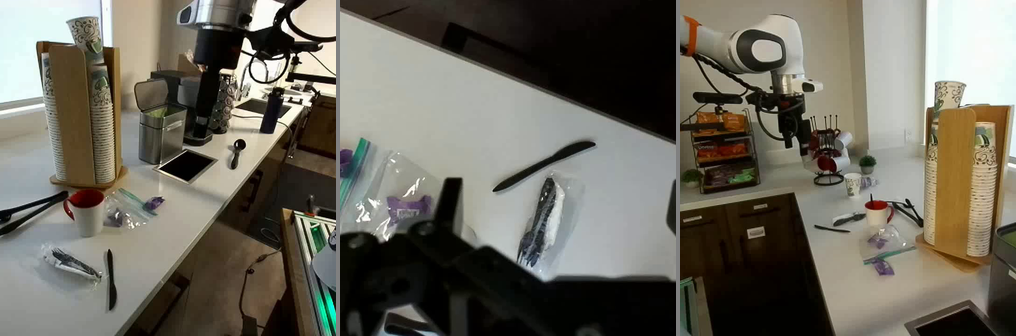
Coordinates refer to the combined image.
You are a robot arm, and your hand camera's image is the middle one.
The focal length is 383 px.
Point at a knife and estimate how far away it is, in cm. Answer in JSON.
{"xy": [544, 163], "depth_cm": 55.7}
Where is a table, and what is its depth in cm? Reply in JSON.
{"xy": [390, 94], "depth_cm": 50.0}
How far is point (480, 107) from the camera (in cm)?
51.7
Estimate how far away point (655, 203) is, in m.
0.61
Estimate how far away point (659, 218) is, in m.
0.62
